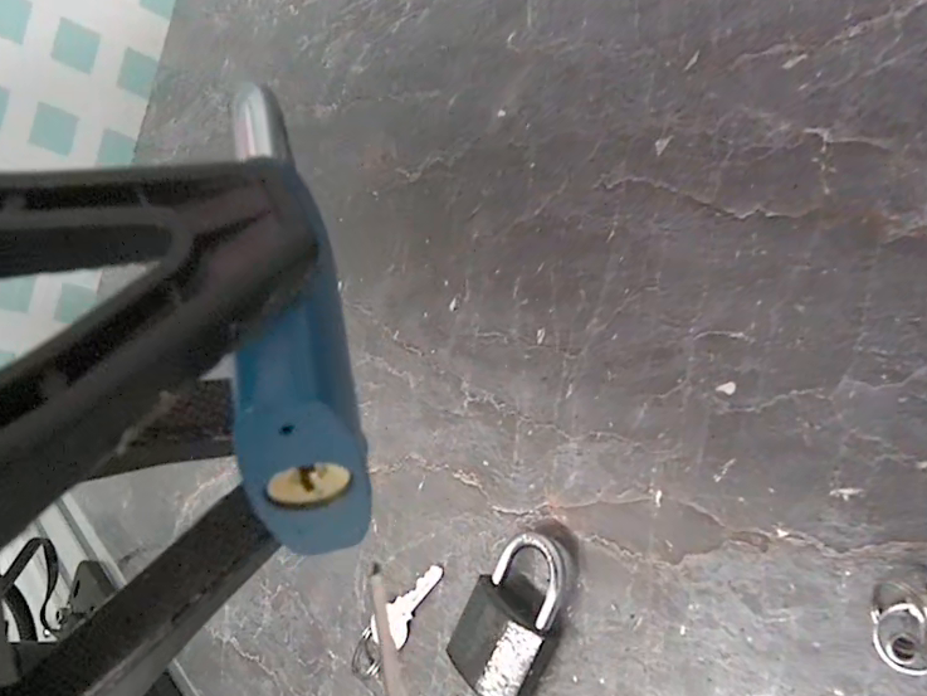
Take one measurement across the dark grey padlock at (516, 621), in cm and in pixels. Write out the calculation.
Real span ≈ 3.1 cm
Edges: (469, 598), (556, 641)
Apparent span = √((556 − 469)² + (641 − 598)²) = 97 px
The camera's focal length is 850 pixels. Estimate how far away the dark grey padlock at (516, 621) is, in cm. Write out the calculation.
Depth = focal length × real span ÷ apparent span = 850 × 3.1 ÷ 97 = 27.2 cm
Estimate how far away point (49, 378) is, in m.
0.085
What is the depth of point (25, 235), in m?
0.095
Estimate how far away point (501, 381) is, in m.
0.295
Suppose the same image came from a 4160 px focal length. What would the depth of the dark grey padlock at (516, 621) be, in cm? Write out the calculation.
Depth = focal length × real span ÷ apparent span = 4160 × 3.1 ÷ 97 = 132.9 cm
